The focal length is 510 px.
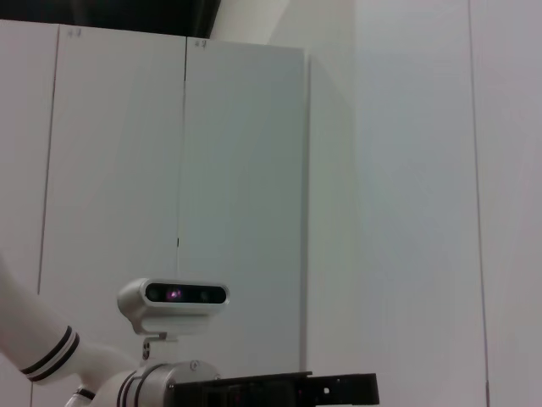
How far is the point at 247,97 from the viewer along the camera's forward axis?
1.464m

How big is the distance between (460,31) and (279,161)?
75.8 cm

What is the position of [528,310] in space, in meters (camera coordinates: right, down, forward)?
(0.300, 0.126, 0.619)

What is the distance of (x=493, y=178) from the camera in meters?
0.685

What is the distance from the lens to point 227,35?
2.780 metres

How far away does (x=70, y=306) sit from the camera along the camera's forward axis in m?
1.339

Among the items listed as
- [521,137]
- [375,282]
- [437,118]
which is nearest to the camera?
[521,137]

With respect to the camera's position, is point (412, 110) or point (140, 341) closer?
point (412, 110)

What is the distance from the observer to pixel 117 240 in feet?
4.515

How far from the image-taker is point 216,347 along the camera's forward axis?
4.540 ft

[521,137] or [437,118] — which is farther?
[437,118]

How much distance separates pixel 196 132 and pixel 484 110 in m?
0.892

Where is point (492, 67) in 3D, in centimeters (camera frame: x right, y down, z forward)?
(28.9, -18.4, 69.3)

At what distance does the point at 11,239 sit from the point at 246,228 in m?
0.604

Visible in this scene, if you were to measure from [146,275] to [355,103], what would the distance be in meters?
0.713

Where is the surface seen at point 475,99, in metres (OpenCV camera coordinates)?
(0.279, -0.148, 0.725)

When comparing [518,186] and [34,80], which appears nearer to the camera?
[518,186]

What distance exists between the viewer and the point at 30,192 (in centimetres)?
135.0

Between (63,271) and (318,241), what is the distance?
669mm

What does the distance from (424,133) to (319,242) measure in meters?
0.541

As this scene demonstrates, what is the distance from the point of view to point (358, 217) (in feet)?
3.553

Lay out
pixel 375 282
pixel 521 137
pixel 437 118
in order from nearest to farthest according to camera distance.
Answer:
pixel 521 137, pixel 437 118, pixel 375 282

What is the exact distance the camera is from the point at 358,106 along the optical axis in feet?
3.583
